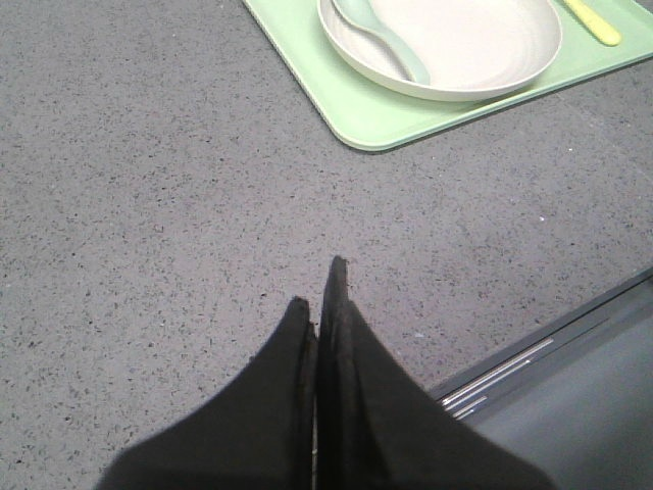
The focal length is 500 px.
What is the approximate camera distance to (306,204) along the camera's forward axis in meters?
0.366

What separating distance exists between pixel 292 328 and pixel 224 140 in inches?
12.28

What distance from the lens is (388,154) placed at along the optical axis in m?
0.397

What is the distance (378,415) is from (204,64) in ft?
1.402

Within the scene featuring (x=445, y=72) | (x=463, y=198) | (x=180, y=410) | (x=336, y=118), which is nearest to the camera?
(x=180, y=410)

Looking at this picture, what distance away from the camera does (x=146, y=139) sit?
0.393 metres

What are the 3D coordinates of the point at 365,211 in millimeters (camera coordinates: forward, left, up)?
(365, -28, 8)

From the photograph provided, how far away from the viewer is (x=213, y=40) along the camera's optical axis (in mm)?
466

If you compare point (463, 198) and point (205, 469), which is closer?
point (205, 469)

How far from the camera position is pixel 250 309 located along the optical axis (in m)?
0.317

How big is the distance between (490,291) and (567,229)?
0.084 meters

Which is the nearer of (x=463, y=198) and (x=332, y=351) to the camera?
(x=332, y=351)

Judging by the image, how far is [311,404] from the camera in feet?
0.307

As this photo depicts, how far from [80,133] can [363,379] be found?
15.00 inches

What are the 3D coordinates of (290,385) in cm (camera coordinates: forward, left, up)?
(8.0, 0.6, -2.6)

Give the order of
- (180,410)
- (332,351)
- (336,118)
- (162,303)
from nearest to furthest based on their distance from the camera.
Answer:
(332,351), (180,410), (162,303), (336,118)

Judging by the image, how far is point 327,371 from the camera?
101 millimetres

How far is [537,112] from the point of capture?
17.02 inches

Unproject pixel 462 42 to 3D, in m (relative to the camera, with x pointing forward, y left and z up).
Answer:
(0.478, -0.129, 0.171)

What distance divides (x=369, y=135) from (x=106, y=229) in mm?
209

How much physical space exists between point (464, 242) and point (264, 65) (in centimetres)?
23.7

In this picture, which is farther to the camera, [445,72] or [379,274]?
[445,72]

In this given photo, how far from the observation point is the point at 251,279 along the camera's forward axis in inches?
12.95
